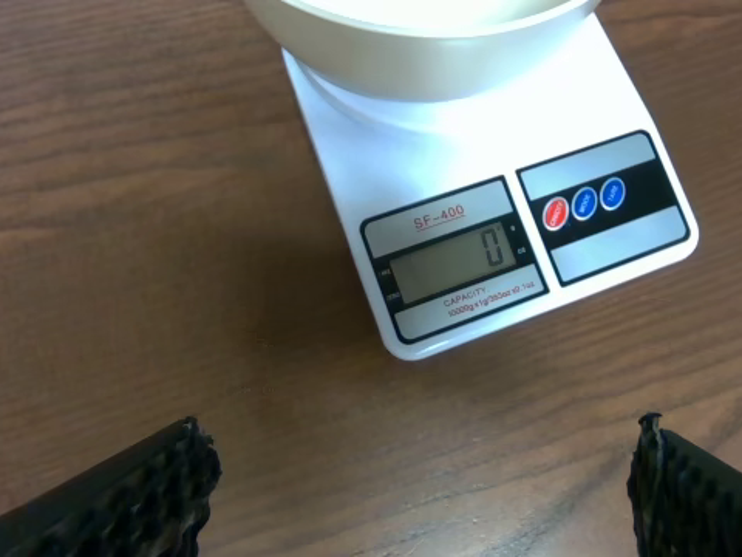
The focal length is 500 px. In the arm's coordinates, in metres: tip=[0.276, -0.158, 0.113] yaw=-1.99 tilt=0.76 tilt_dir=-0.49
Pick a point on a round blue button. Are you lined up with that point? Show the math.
Round blue button: pixel (614, 187)
Where the gripper would land if it went straight down: (405, 444)
Error right in the picture ≈ 0.091 m
Error up in the picture ≈ 0.112 m
Picture right, in the arm's axes = (cos(yaw), sin(yaw)) = (cos(-1.99), sin(-1.99)) = (-0.407, -0.913)
Picture up, in the arm's axes = (-sin(yaw), cos(yaw)) = (0.913, -0.407)
Move = error right × picture right + error up × picture up = 0.091 × (-0.407, -0.913) + 0.112 × (0.913, -0.407) = (0.065, -0.129) m
Target = tip + move = (0.276, -0.158) + (0.065, -0.129) = (0.341, -0.287) m
Distance to move = √(0.065² + (-0.129)²) = 0.144 m
Lined up (within 0.02 m)? 0.144 ≥ 0.02, so no
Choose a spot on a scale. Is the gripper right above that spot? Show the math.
Scale: pixel (510, 203)
Where the gripper would land if it went straight down: (405, 444)
Error right in the picture ≈ 0.043 m
Error up in the picture ≈ 0.101 m
Picture right, in the arm's axes = (cos(yaw), sin(yaw)) = (cos(-1.99), sin(-1.99)) = (-0.407, -0.913)
Picture up, in the arm's axes = (-sin(yaw), cos(yaw)) = (0.913, -0.407)
Move = error right × picture right + error up × picture up = 0.043 × (-0.407, -0.913) + 0.101 × (0.913, -0.407) = (0.075, -0.080) m
Target = tip + move = (0.276, -0.158) + (0.075, -0.080) = (0.351, -0.238) m
Distance to move = √(0.075² + (-0.080)²) = 0.110 m
Lined up (within 0.02 m)? 0.110 ≥ 0.02, so no
